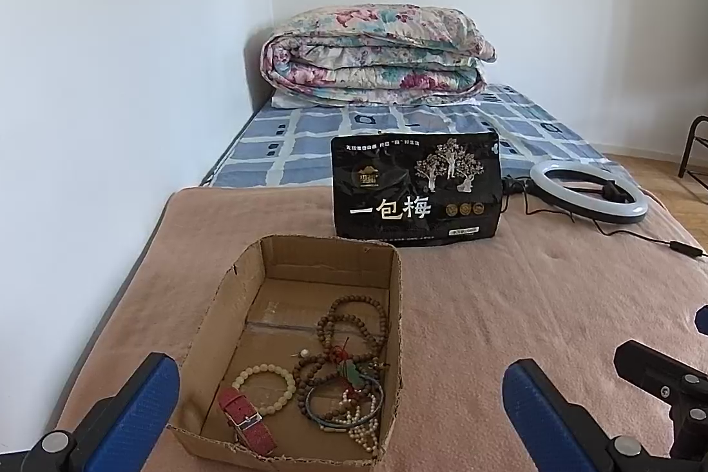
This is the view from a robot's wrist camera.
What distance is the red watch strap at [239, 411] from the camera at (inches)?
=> The red watch strap at [239, 411] sits about 10.7 inches away.
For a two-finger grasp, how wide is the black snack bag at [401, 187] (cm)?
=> Approximately 15.1 centimeters.
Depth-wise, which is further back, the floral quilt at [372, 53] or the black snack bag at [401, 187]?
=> My answer is the floral quilt.
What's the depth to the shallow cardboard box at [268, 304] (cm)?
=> About 44.5 centimeters from the camera.
